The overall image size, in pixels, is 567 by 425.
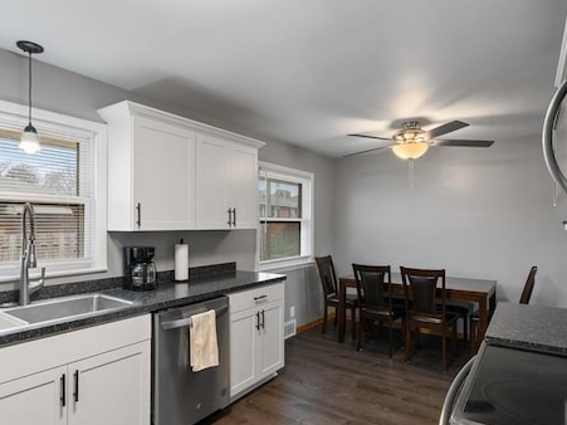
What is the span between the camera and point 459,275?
463 centimetres

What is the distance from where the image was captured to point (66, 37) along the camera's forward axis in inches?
80.7

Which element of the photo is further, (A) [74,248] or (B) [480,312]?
(B) [480,312]

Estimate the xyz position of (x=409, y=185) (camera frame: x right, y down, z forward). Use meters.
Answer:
(1.74, -0.37, 5.04)

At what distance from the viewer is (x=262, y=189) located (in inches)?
171

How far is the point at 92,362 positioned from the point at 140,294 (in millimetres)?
641

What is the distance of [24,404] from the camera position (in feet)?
5.34

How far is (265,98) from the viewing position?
3.03 meters

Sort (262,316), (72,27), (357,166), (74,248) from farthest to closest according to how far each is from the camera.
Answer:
(357,166), (262,316), (74,248), (72,27)

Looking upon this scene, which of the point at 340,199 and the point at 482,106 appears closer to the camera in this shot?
the point at 482,106

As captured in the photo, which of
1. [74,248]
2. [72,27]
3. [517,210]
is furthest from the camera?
[517,210]

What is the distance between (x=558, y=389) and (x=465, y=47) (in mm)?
1807

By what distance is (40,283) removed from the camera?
7.23ft

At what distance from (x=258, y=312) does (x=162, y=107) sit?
191cm

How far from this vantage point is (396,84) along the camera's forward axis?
269cm

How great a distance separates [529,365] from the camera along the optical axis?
1.28 m

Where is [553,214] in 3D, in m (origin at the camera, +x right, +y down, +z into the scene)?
(3.09, 0.03, 4.15)

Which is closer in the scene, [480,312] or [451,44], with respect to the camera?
[451,44]

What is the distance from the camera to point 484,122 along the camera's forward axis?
12.0ft

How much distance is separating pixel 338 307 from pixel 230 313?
196cm

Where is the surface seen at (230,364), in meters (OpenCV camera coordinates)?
(-0.40, 1.14, 2.70)

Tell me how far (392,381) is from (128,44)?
3.29 m

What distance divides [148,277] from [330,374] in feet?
6.23
